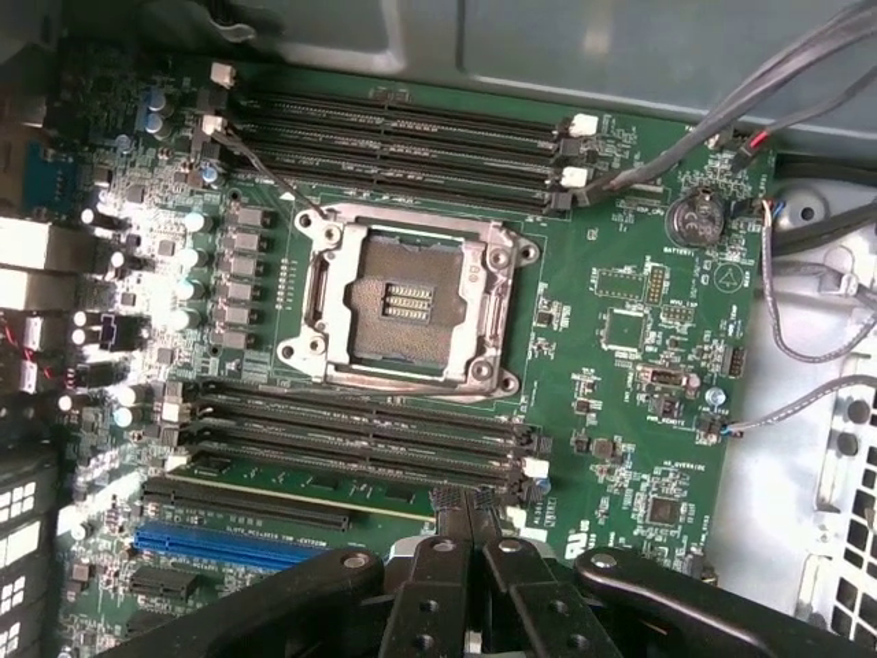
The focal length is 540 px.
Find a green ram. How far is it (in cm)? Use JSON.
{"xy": [295, 477], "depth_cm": 21.8}
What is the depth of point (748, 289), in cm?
22.4
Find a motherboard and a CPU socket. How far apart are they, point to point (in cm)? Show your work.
Motherboard: pixel (617, 329), depth ≈ 22.5 cm
CPU socket: pixel (406, 306), depth ≈ 22.5 cm
Difference across the image ≈ 8.9 cm
Depth difference = 22.5 - 22.5 = 0.0 cm
Total distance = sqrt(difference across the image^2 + depth difference^2) = sqrt(8.9^2 + 0.0^2) = 8.9 cm
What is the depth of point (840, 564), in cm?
23.4
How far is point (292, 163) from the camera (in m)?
0.23
